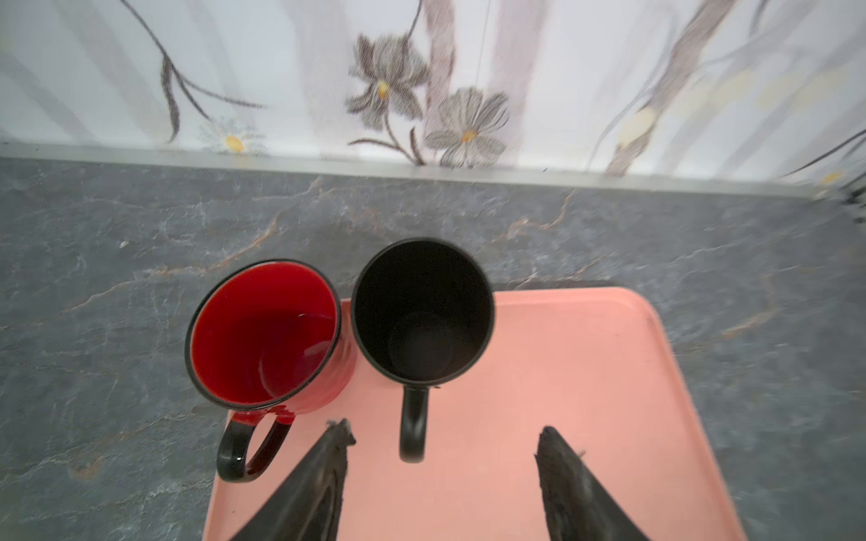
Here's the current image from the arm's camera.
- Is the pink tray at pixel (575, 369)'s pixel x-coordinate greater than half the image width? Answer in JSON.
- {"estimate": "yes"}
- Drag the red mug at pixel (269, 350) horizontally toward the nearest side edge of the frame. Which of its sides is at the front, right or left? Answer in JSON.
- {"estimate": "left"}
